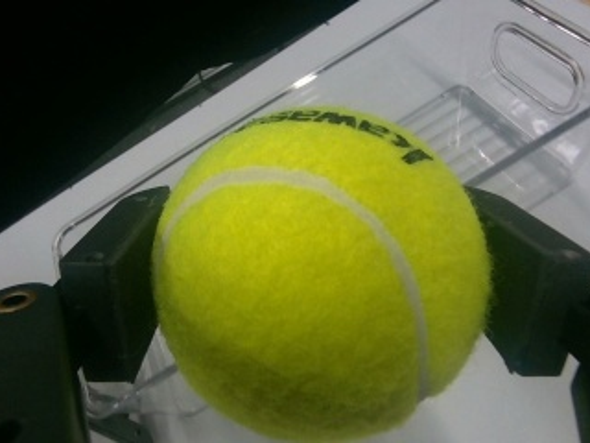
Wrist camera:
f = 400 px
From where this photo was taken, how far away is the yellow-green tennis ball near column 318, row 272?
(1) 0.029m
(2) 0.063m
(2) 0.063m
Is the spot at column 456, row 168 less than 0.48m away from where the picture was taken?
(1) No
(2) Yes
(2) Yes
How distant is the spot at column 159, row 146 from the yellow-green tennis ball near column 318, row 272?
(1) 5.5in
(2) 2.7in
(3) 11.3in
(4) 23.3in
(3) 11.3in
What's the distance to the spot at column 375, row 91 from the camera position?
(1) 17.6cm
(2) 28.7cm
(2) 28.7cm
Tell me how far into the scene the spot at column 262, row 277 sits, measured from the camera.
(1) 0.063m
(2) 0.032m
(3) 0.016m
(1) 0.063m
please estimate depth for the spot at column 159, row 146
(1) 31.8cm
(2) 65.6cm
(1) 31.8cm
